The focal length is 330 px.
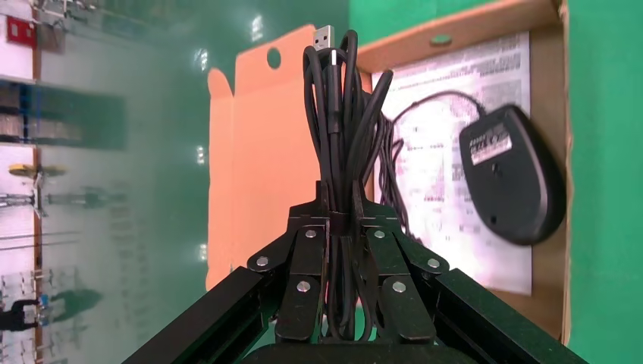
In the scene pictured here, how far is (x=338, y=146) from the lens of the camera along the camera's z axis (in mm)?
153

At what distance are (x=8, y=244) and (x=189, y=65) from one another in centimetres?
534.1

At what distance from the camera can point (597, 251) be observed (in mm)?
226

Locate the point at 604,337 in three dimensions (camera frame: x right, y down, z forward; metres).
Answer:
(0.194, 0.104, 0.225)

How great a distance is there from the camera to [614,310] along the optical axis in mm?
221

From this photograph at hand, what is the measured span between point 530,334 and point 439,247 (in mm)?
223

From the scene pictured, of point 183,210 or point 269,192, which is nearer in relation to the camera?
point 269,192

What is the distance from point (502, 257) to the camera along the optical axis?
26.6 cm

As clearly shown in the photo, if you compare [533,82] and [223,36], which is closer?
[533,82]

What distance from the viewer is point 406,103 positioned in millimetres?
319

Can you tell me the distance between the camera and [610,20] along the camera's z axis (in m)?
0.219

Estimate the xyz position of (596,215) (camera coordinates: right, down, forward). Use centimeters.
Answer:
(18.9, 2.1, 22.6)

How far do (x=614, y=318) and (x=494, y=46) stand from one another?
0.704 ft

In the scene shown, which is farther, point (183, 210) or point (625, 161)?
point (183, 210)

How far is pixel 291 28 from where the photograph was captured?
42.4 cm

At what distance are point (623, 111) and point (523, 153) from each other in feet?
0.201

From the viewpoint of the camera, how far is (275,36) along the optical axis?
17.52 inches

